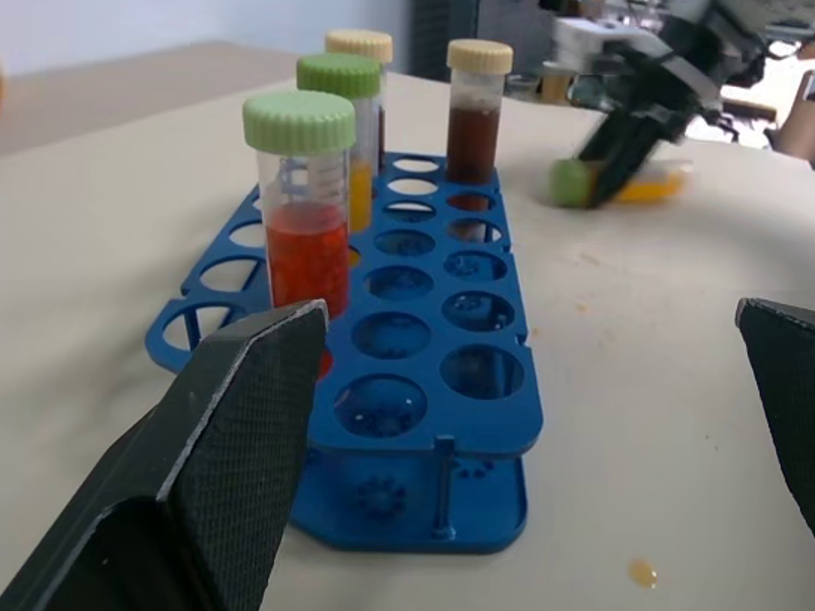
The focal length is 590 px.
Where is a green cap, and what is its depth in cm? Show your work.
Pixel: (286, 123)
Edges: (244, 123), (354, 123)
Size in pixels = 354 - 244 = 110 px
Actual size ~ 3.2 cm
Depth = focal length * actual size / size in pixels = 590 * 3.2 / 110 = 17.2 cm
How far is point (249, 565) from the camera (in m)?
0.069
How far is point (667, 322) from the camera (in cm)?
31.4
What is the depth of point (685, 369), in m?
0.280
